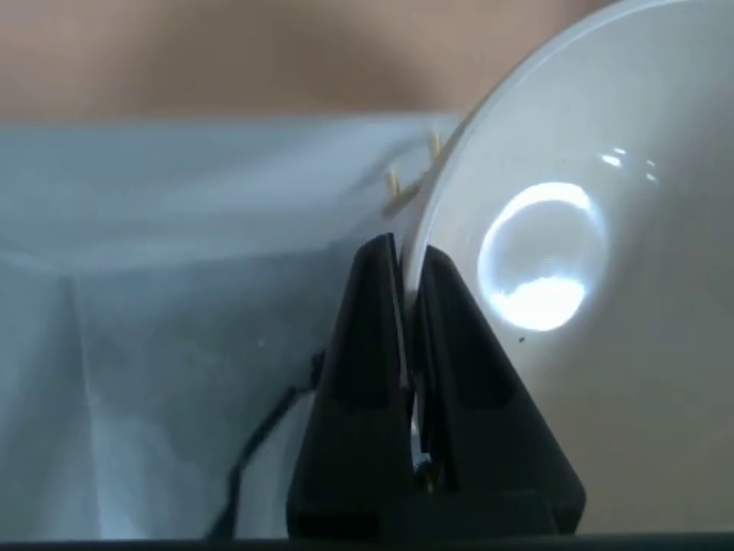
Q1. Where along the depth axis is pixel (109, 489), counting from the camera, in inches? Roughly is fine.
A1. ~33 in

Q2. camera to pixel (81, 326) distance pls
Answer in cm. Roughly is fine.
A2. ~84 cm

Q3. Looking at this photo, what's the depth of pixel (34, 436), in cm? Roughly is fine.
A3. ~64 cm

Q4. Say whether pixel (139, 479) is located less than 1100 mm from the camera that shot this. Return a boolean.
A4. True

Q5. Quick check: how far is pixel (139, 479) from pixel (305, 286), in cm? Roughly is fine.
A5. ~45 cm

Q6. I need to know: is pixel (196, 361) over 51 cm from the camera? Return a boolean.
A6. True

